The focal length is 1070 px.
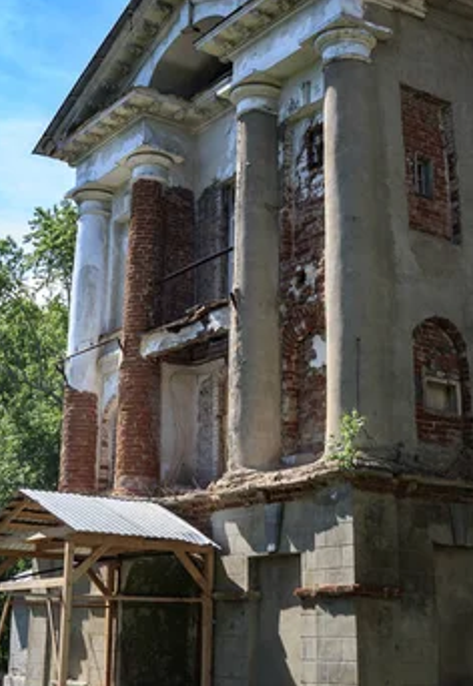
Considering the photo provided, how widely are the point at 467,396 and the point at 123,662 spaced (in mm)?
6259

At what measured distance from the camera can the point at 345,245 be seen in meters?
14.2

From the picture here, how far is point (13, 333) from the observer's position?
33.6 meters

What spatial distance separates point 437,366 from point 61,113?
10782 millimetres

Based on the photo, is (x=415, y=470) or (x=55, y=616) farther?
(x=55, y=616)

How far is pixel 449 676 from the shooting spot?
1379 centimetres

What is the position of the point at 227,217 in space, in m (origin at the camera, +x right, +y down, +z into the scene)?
(-0.16, -2.25, 19.22)

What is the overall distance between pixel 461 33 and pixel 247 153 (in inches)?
150

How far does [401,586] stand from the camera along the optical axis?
13.2m

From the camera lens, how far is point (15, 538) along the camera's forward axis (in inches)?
659

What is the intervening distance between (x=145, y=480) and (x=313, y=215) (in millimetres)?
5511

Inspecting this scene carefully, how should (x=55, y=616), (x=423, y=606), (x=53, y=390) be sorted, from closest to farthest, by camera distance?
(x=423, y=606) → (x=55, y=616) → (x=53, y=390)

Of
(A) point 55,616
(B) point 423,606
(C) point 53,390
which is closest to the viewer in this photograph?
(B) point 423,606

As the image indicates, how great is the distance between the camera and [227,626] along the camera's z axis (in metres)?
14.9

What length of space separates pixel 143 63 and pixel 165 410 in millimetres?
6746

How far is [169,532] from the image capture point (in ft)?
48.7

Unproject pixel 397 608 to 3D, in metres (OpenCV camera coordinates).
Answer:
(1.90, 3.13, 13.12)

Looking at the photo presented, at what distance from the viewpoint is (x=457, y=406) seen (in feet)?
49.3

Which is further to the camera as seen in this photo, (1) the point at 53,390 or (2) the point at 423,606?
(1) the point at 53,390

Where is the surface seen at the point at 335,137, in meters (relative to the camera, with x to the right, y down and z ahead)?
(1.36, -2.82, 14.71)

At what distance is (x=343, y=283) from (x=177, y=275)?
5.64 metres

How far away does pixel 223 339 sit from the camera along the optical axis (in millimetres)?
18187

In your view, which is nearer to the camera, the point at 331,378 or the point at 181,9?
the point at 331,378
